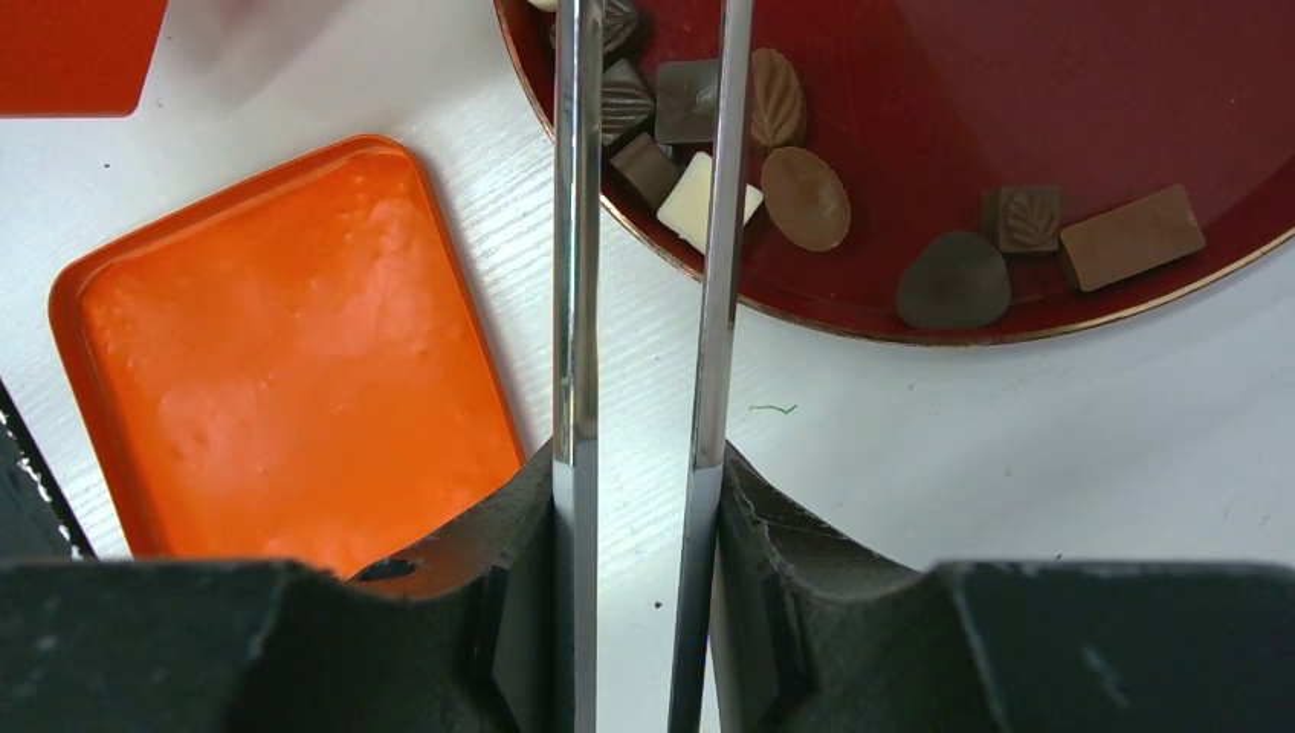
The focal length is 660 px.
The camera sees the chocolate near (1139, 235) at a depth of 7.9 inches.
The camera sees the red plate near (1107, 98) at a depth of 8.4 inches.
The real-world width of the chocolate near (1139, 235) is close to 0.8 inches.
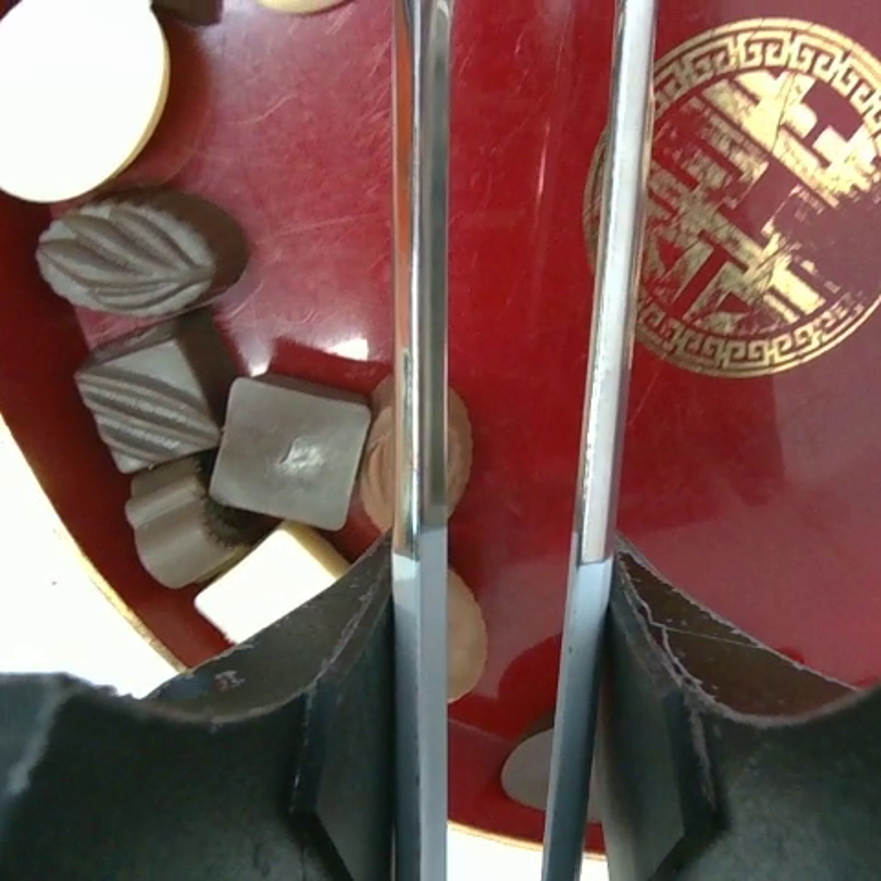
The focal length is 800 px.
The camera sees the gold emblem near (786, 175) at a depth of 6.3 inches.
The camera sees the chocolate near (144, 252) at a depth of 5.7 inches.
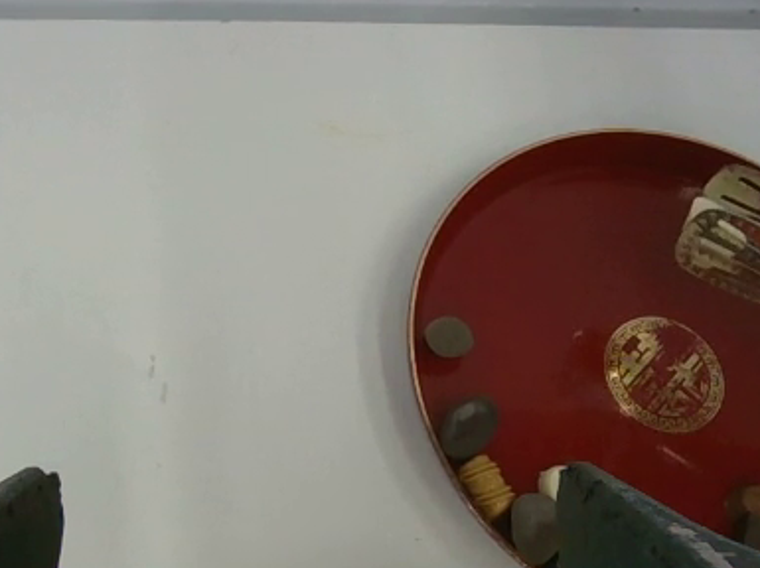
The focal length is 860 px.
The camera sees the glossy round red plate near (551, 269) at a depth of 19.3 inches.
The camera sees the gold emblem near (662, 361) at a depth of 18.8 inches.
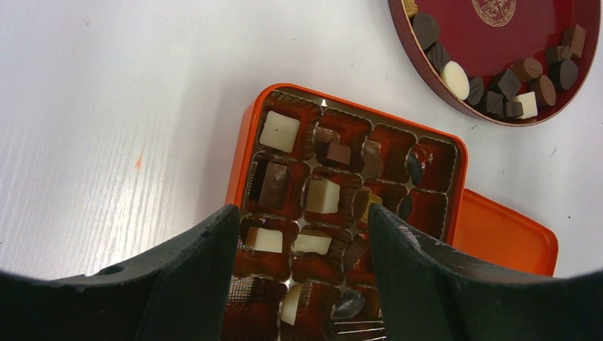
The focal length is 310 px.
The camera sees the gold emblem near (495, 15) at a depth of 13.4 inches.
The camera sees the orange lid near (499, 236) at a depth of 13.6 inches.
